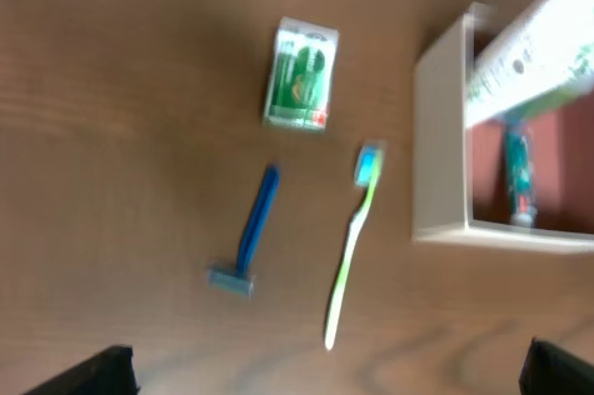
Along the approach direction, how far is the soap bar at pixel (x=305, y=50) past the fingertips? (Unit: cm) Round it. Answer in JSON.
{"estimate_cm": 33}
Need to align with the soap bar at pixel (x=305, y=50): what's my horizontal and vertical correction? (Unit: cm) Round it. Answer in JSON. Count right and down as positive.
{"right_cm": -1, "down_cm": -5}
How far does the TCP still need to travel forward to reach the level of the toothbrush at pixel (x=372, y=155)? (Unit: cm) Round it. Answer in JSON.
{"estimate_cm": 32}
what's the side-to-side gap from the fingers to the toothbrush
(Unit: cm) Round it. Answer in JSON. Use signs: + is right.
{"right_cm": 5}
